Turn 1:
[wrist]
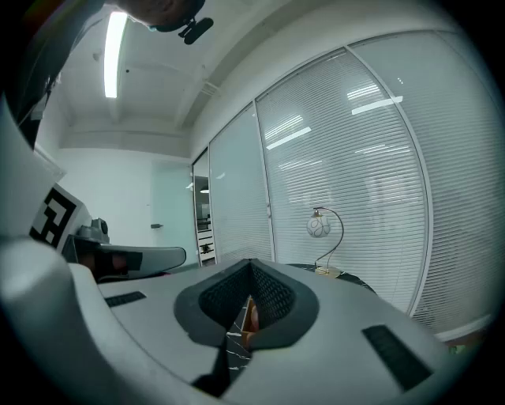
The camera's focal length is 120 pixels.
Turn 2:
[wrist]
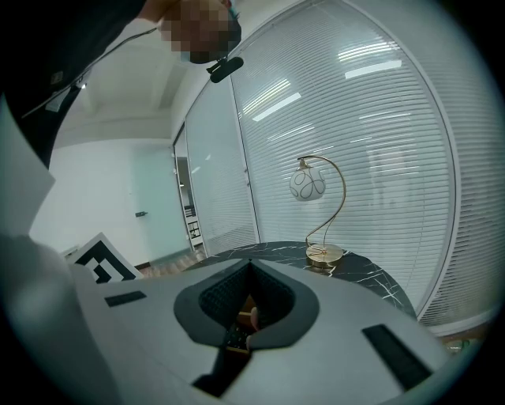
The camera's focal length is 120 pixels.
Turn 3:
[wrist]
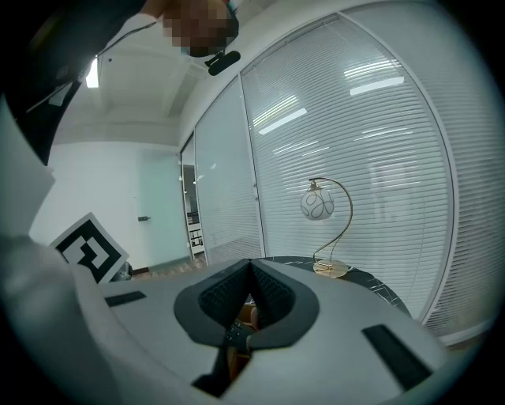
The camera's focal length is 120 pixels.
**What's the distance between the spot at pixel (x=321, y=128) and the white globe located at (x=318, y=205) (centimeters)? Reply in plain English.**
About 44.6 cm apart.

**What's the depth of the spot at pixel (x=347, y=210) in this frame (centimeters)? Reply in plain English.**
About 48.4 cm from the camera.

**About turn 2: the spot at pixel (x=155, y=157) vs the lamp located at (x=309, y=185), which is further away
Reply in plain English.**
I'd go with the spot at pixel (x=155, y=157).

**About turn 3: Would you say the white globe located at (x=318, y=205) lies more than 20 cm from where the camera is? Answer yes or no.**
Yes.

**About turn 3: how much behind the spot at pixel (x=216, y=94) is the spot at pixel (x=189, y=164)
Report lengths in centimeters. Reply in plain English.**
It's 122.7 cm deeper.

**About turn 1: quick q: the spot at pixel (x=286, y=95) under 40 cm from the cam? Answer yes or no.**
No.

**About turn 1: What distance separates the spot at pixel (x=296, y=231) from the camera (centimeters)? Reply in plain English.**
About 87.0 cm.

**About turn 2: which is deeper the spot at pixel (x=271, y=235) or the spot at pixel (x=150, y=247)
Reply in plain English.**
The spot at pixel (x=150, y=247) lies farther out.

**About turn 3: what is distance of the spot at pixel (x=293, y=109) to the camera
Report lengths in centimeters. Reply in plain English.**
The camera is 61.6 cm from the spot at pixel (x=293, y=109).

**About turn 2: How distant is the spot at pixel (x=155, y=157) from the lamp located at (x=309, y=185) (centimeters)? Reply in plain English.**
~287.2 cm

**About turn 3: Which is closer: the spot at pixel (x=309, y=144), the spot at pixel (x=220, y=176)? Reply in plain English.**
The nearer one is the spot at pixel (x=309, y=144).

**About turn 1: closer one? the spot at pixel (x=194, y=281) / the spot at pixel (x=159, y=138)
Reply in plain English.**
The spot at pixel (x=194, y=281) is closer.

